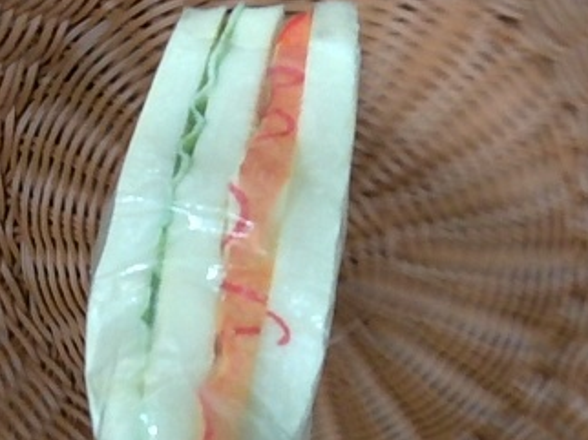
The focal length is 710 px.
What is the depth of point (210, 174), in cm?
16.4
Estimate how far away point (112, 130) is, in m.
0.262
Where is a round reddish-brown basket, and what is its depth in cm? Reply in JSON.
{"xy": [537, 216], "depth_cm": 24.8}
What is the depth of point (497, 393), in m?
0.271
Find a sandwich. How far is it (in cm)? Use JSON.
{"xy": [218, 303], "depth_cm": 14.7}
